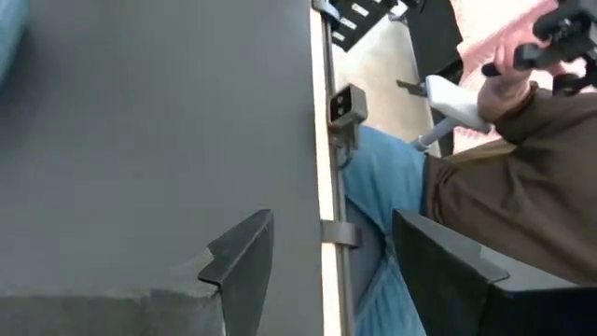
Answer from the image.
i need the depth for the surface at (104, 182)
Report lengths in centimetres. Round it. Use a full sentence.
Looking through the camera, the surface at (104, 182) is about 24cm away.
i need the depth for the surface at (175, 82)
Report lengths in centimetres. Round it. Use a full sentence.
Looking through the camera, the surface at (175, 82) is about 31cm away.
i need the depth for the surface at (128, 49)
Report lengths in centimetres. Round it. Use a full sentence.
Looking through the camera, the surface at (128, 49) is about 29cm away.
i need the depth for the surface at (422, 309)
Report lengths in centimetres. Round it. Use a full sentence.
Looking through the camera, the surface at (422, 309) is about 8cm away.
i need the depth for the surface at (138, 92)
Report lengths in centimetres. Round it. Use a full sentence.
Looking through the camera, the surface at (138, 92) is about 28cm away.
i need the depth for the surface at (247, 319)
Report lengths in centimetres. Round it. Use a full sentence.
Looking through the camera, the surface at (247, 319) is about 8cm away.
